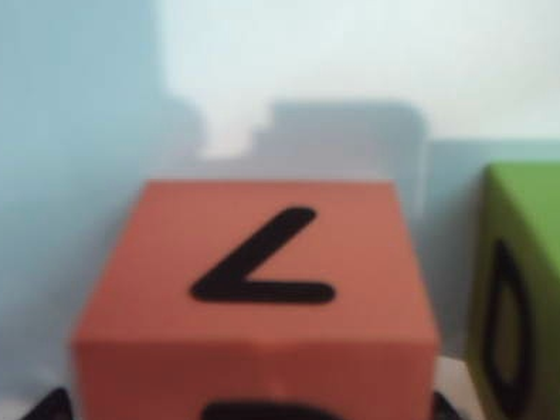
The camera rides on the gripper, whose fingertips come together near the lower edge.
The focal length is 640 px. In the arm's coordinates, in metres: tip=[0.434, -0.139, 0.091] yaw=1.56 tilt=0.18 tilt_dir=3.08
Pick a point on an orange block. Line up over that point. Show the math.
Orange block: pixel (255, 332)
Spot straight below the gripper: (246, 415)
Offset right in the picture ≈ 0.002 m
Offset up in the picture ≈ 0.018 m
Picture right, in the arm's axes = (cos(yaw), sin(yaw)) = (cos(1.56), sin(1.56)) = (0.011, 1.000)
Picture up, in the arm's axes = (-sin(yaw), cos(yaw)) = (-1.000, 0.011)
Move = offset right × picture right + offset up × picture up = 0.002 × (0.011, 1.000) + 0.018 × (-1.000, 0.011) = (-0.018, 0.002) m
Target = tip + move = (0.434, -0.139) + (-0.018, 0.002) = (0.416, -0.137) m
Distance to move = √((-0.018)² + 0.002²) = 0.018 m
Already lined up (within 0.02 m)? 0.018 < 0.02, so yes
